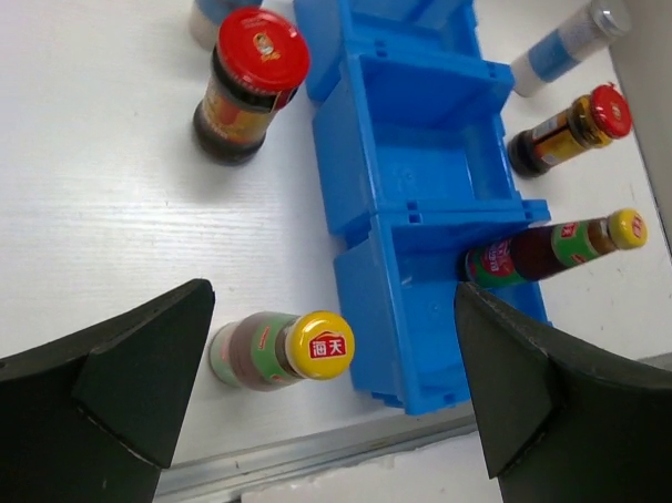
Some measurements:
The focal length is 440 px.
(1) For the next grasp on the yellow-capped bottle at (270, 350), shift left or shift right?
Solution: Left.
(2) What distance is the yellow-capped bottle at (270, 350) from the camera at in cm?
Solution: 23.4 cm.
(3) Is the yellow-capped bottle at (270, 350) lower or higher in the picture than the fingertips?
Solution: Lower.
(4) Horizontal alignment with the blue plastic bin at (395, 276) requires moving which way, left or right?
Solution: Right.
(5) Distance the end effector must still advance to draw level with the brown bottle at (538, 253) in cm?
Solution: 16.7 cm.
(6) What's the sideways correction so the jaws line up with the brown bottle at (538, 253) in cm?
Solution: 18.3 cm right.
